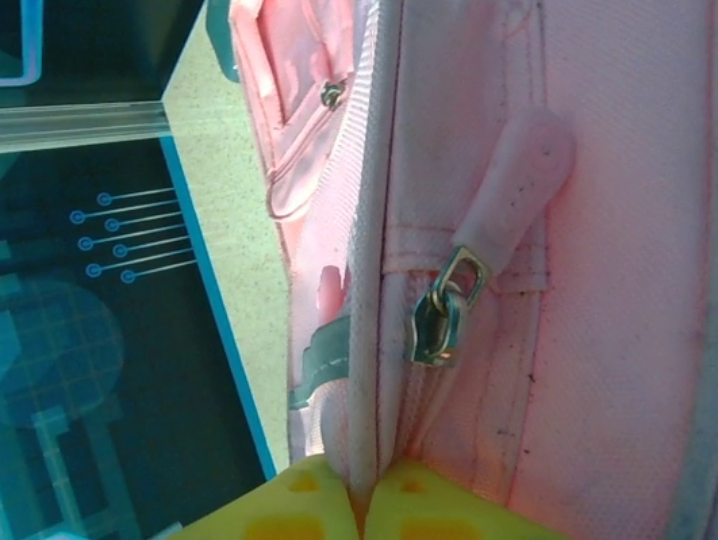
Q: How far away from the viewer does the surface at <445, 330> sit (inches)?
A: Its depth is about 3.2in.
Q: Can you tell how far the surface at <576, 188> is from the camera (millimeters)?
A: About 96mm.
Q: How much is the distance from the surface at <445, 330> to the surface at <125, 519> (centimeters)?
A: About 71.9cm, straight-line.
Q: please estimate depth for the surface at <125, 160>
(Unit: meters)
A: The camera is 0.739m from the surface at <125, 160>.
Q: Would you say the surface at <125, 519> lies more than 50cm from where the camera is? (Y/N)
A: Y.
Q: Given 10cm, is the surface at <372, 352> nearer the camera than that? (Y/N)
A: Y.
